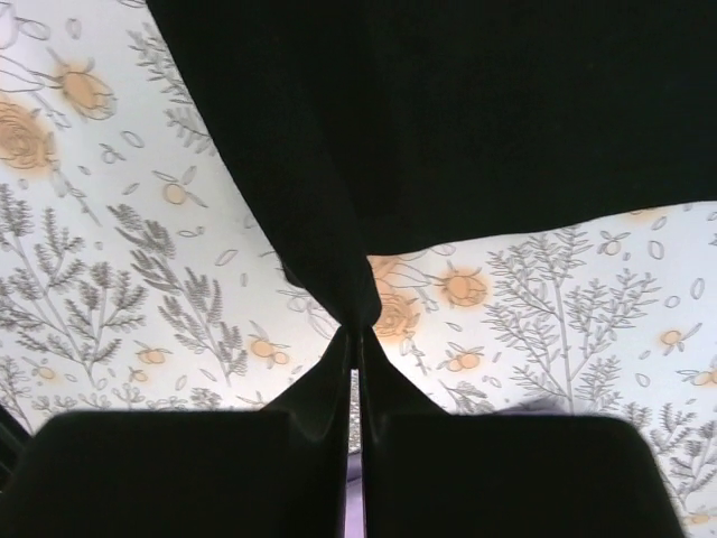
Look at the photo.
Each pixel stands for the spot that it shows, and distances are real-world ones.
What distance is there between pixel <189, 200> and pixel <298, 29>?

about 86 millimeters

What's the depth of the cloth at <448, 123> in this frame?

about 148 millimeters

